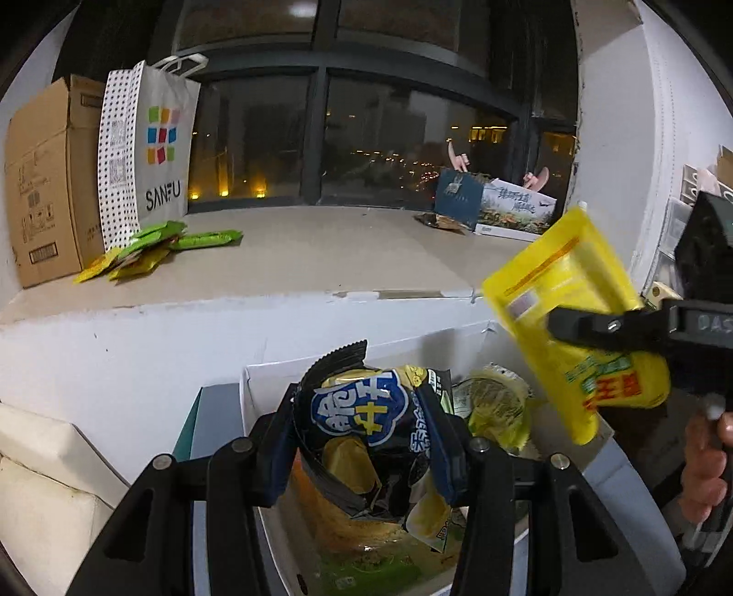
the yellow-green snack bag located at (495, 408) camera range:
22.4 cm
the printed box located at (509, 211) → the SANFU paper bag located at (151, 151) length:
88.5 cm
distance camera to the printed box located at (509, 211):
64.7 cm
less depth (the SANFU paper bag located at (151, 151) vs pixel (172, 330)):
Pixel (172, 330)
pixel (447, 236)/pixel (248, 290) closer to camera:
Pixel (248, 290)
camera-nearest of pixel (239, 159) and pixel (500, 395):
Pixel (500, 395)
